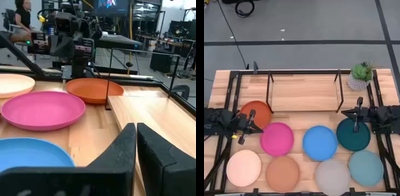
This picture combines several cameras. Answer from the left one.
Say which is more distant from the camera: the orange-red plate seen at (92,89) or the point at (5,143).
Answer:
orange-red plate seen at (92,89)
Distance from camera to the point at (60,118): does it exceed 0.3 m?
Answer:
yes
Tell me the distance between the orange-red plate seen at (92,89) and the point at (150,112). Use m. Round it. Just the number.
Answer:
0.27
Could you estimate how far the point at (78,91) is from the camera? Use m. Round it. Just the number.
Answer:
0.62
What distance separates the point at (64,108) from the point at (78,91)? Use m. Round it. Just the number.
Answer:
0.12
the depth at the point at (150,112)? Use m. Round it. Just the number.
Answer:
0.44
